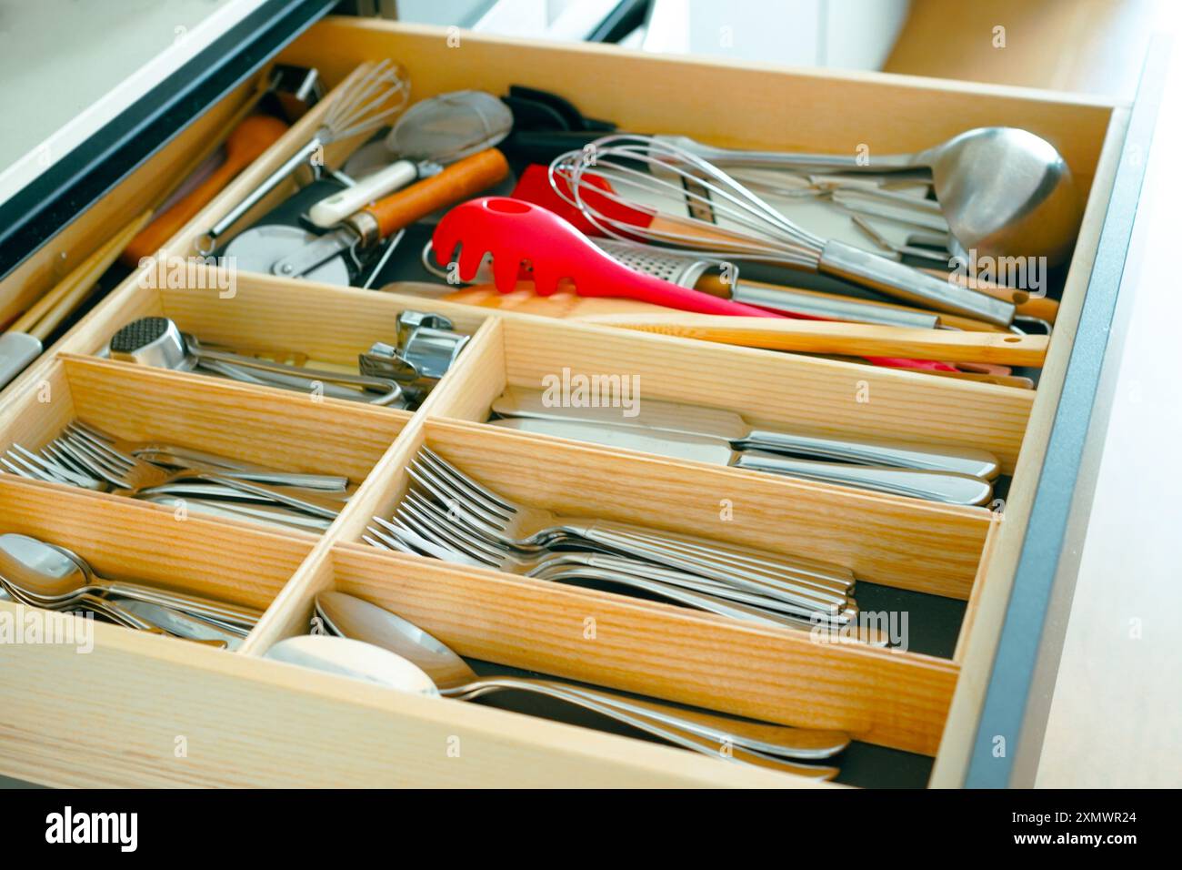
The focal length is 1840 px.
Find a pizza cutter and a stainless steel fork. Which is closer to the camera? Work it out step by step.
Pizza cutter: at (362, 227), depth ≈ 94.6 cm
Stainless steel fork: at (594, 573), depth ≈ 76.4 cm
Depths: 76.4 < 94.6
Closer: stainless steel fork
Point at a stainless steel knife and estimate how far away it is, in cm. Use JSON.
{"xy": [764, 460], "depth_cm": 81.5}
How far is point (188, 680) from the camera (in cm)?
66.7
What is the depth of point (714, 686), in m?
0.726
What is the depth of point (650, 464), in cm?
78.6
